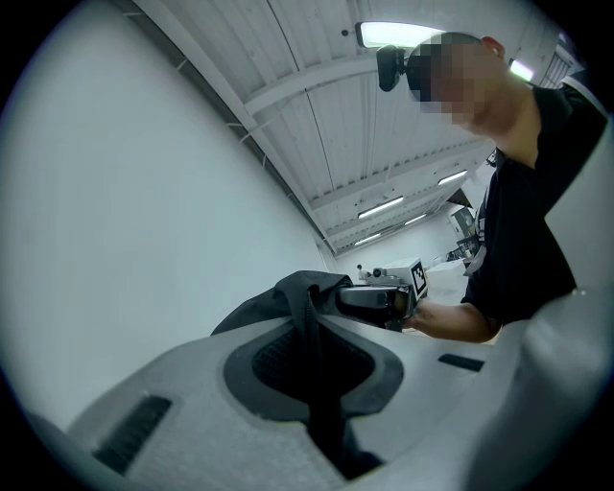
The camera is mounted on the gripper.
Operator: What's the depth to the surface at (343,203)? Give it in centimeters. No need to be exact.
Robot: 293 centimeters
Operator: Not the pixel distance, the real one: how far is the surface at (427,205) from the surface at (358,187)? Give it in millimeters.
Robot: 3504 millimeters
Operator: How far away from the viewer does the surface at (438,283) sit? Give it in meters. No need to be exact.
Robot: 2.90 meters
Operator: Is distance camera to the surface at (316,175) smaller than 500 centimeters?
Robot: yes
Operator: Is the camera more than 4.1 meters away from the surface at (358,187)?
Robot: no
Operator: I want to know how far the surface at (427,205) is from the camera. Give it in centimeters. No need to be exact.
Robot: 392 centimeters
